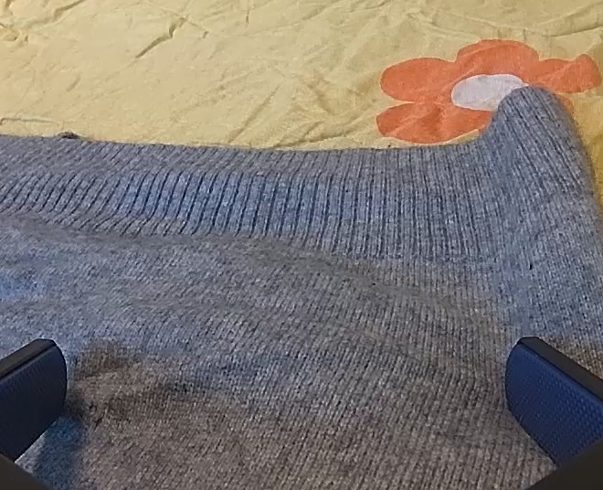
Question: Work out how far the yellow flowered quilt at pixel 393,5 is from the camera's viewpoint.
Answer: 14.2 in

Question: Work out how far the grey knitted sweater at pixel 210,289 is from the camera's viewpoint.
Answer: 6.8 in

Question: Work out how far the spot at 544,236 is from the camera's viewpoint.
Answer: 6.3 in

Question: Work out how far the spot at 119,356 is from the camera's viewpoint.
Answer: 6.1 in

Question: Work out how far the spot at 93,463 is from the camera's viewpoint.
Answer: 4.7 in

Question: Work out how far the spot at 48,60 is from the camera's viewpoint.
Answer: 14.7 in

